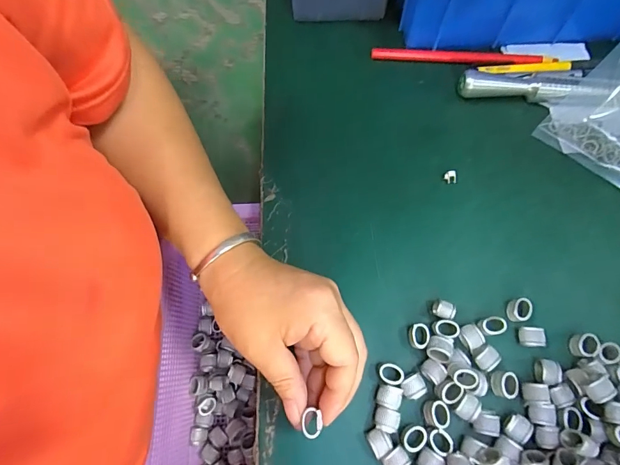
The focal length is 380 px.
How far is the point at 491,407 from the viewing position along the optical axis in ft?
0.834

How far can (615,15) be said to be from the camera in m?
0.318

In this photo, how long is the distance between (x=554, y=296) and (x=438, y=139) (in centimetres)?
15.1

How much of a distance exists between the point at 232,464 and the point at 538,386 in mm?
252

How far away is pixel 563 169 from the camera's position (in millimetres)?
311

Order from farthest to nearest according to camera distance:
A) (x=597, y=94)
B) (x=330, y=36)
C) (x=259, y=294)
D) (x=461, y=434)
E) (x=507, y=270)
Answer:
(x=330, y=36)
(x=597, y=94)
(x=507, y=270)
(x=461, y=434)
(x=259, y=294)

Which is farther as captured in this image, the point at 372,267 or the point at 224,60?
the point at 224,60

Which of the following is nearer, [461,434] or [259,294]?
[259,294]

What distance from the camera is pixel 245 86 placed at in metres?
1.254

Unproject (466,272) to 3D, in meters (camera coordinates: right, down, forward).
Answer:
(0.120, 0.031, 0.288)

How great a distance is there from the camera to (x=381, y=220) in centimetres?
30.3

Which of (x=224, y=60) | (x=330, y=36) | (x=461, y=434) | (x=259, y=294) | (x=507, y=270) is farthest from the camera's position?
(x=224, y=60)

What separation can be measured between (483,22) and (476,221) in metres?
0.173

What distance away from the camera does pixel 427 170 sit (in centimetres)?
31.0

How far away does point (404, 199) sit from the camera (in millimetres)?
306

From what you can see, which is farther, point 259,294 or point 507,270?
point 507,270

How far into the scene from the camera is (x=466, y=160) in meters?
0.313

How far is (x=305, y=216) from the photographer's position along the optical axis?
0.307 meters

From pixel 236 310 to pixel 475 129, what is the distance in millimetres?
250

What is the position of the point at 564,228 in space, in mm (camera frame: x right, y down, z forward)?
(199, -3, 295)

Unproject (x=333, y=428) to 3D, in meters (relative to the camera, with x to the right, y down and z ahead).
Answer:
(0.017, 0.135, 0.259)

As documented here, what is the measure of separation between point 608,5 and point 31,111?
410mm
